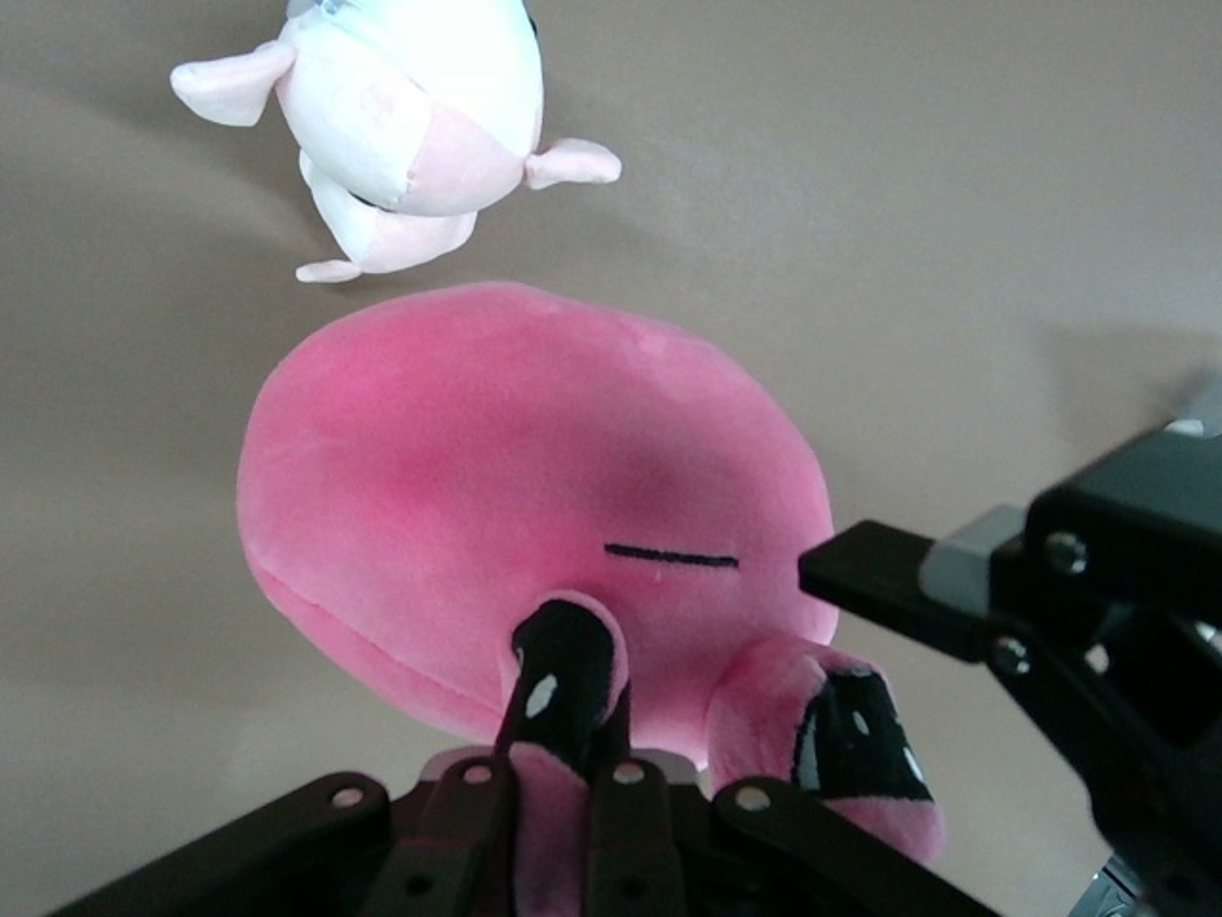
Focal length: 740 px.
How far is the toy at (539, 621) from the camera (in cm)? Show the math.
Actual span ~ 12.5 cm
Edge pixels: (368, 681), (829, 520)
Apparent span = sqrt((829 - 368)**2 + (681 - 520)**2) = 488 px
Distance = focal length * actual span / apparent span = 740 * 12.5 / 488 = 19.0 cm
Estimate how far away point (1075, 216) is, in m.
0.573
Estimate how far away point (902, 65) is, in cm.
48.4
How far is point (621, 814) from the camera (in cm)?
10.4
